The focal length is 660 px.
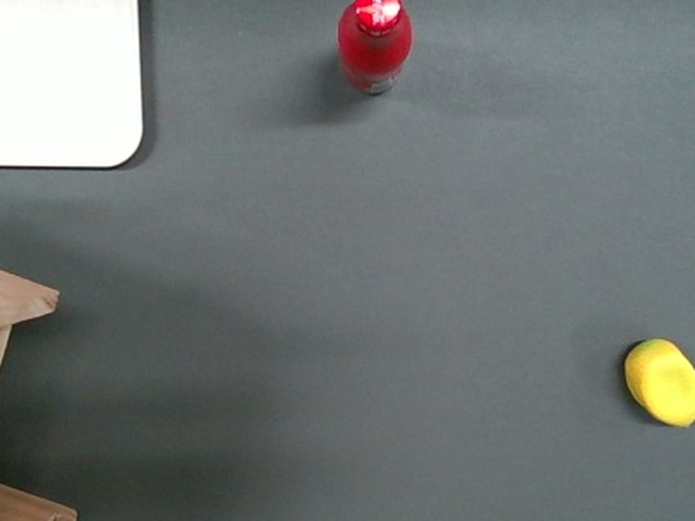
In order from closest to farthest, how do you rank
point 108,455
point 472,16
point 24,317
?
point 24,317 < point 472,16 < point 108,455

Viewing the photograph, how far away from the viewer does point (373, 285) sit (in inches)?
23.66

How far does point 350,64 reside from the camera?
1.611 feet

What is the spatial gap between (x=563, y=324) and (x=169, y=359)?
14.39 inches

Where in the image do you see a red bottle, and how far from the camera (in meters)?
(374, 36), 0.411 meters

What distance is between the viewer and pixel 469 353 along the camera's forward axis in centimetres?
60.8

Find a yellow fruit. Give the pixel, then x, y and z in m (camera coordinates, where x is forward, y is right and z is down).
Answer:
(661, 379), at (0.571, 0.274, 0.104)

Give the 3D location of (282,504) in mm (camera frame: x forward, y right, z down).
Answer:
(622, -63, 237)

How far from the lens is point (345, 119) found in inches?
23.10

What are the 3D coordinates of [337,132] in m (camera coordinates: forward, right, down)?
(0.588, -0.009, -0.110)

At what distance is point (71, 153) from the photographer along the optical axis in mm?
587

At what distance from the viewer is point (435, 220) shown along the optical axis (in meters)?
0.596

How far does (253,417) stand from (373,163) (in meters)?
0.259

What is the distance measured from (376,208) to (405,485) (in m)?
0.266

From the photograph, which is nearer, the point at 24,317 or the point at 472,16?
the point at 24,317

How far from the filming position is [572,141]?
0.590 meters

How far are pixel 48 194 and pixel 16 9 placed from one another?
0.157 m

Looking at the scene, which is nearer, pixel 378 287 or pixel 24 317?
pixel 24 317

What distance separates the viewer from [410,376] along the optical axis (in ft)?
2.000
